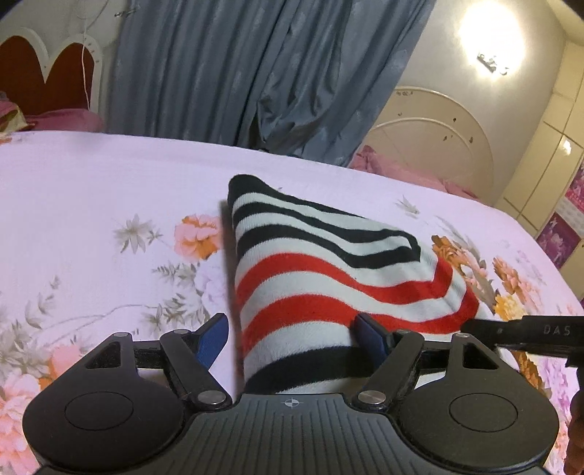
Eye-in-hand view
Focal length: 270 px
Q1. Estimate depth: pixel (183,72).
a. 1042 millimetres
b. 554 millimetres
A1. a.

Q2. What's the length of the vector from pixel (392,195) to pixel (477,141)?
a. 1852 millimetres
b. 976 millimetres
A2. a.

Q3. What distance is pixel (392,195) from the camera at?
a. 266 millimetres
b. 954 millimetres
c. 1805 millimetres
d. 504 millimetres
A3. d.

